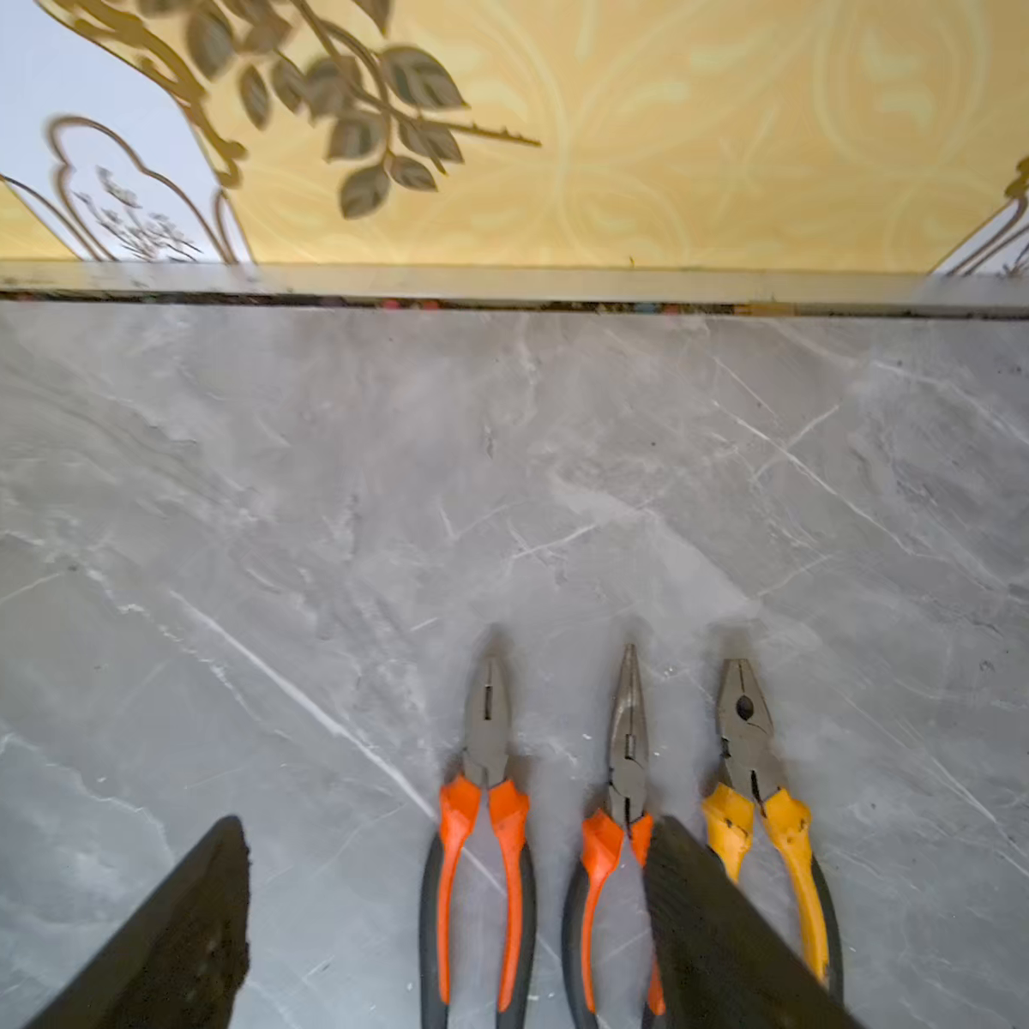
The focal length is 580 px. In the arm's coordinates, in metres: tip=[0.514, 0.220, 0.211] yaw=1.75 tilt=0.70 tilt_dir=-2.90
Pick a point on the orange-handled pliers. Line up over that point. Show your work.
Orange-handled pliers: pixel (482, 777)
Going straight down, the gripper lands at: (457, 726)
Error right in the image ≈ 0.012 m
Error up in the image ≈ -0.020 m
Image right, in the arm's axes = (cos(yaw), sin(yaw)) = (cos(1.75), sin(1.75)) = (-0.178, 0.984)
Image up, in the arm's axes = (-sin(yaw), cos(yaw)) = (-0.984, -0.178)
Move = error right × image right + error up × image up = 0.012 × (-0.178, 0.984) + (-0.020) × (-0.984, -0.178) = (0.018, 0.015) m
Goal = tip + move = (0.514, 0.220) + (0.018, 0.015) = (0.532, 0.235) m
Distance to move = √(0.018² + 0.015²) = 0.023 m
Lined up before moving (within 0.02 m)? 0.023 ≥ 0.02, so no
